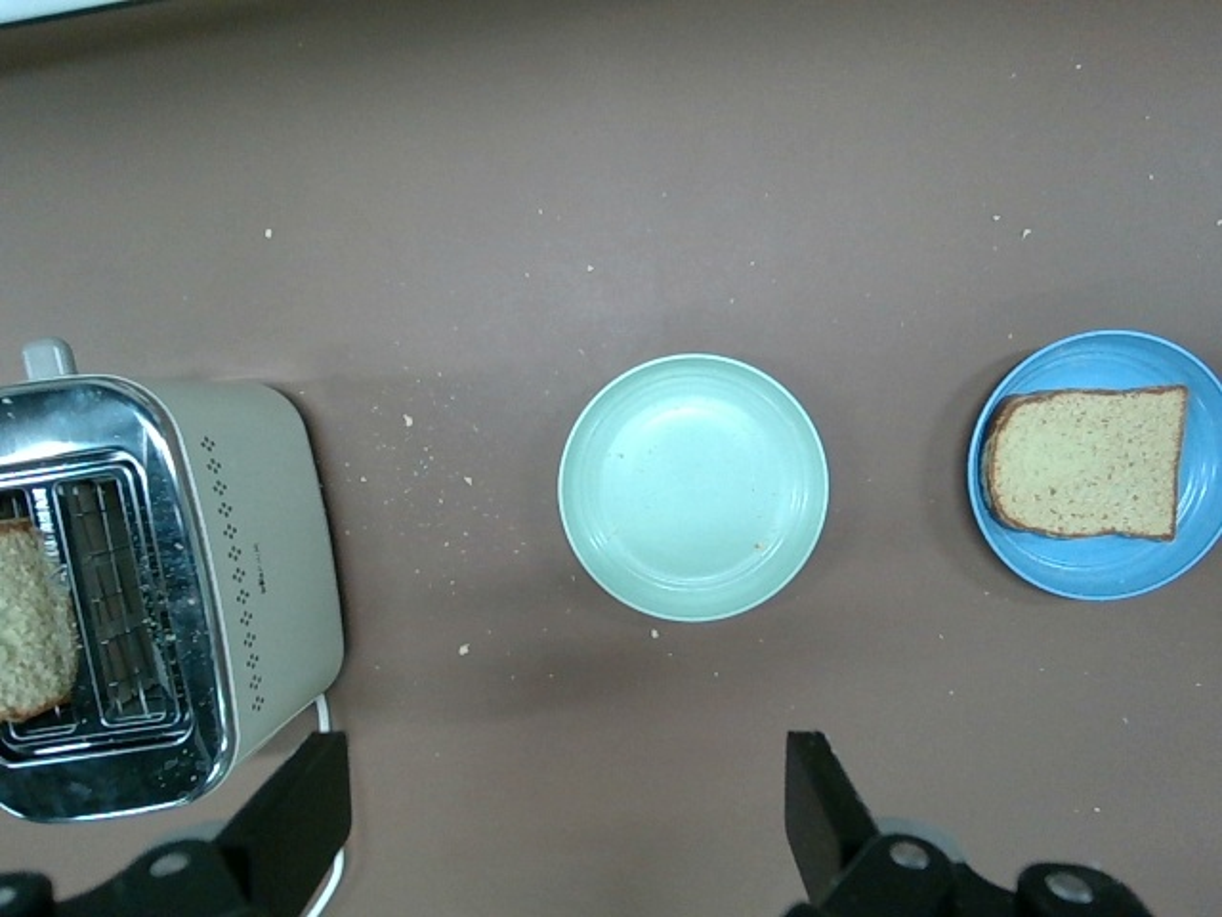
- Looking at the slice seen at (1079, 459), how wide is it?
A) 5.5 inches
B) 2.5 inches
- A)
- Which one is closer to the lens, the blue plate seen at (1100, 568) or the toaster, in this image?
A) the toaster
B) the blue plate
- A)
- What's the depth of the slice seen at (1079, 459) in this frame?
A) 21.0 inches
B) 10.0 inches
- A)
